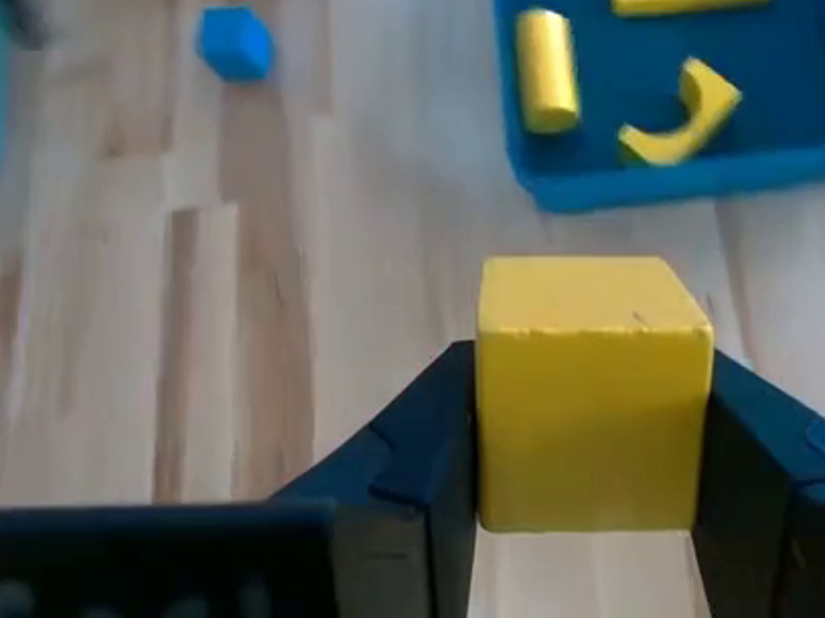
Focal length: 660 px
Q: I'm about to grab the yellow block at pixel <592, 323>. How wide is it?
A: It's about 2.9 centimetres across.
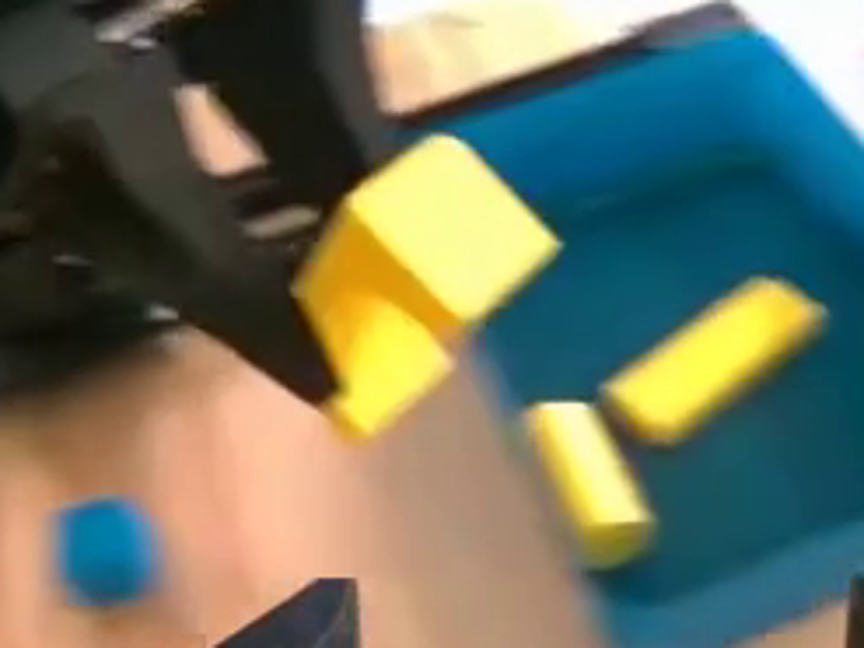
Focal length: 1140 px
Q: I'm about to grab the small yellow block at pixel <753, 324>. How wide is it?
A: It's about 3.6 centimetres across.
